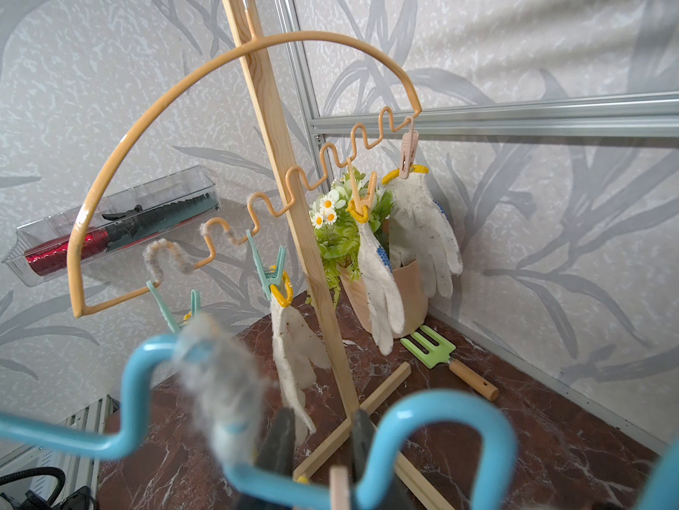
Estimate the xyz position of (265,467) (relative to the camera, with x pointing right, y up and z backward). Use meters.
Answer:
(-0.018, -0.047, -0.067)

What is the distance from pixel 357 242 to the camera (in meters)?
0.45

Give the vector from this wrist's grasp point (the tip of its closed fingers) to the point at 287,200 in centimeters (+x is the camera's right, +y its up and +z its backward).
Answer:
(-4.9, 10.3, -19.7)

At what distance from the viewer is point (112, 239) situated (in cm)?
50.2

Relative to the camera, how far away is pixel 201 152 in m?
0.63

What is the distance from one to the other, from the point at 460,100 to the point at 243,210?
0.52m

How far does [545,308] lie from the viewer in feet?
1.56

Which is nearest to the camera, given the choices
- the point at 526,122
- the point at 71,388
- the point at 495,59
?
the point at 526,122

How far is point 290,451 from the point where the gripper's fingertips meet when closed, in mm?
14

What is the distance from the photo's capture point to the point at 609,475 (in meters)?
0.38

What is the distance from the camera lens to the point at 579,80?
12.88 inches

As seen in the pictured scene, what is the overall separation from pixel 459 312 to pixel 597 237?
0.974ft

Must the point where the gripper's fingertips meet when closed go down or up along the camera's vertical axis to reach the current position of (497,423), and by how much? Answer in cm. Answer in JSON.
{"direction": "up", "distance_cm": 1.9}

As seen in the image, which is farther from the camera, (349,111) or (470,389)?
(349,111)

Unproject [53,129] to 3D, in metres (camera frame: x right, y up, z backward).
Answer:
(-0.518, 0.211, -0.482)

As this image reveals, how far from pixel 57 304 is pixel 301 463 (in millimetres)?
582

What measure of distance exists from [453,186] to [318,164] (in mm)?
391

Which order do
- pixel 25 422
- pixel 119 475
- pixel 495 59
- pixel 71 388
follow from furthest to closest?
1. pixel 71 388
2. pixel 119 475
3. pixel 495 59
4. pixel 25 422

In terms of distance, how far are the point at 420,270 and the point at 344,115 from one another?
1.189ft

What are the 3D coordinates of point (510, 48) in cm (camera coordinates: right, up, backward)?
(20.3, 23.2, -36.2)

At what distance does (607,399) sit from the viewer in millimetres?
455

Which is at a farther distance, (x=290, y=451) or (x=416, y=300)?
(x=416, y=300)

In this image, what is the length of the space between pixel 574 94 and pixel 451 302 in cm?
40.6

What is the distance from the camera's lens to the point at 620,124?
0.29m

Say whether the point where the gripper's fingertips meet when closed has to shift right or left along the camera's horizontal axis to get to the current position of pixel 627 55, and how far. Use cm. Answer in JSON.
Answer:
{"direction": "right", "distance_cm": 27.8}

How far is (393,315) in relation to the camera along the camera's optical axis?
375 millimetres

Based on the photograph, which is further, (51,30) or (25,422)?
(51,30)
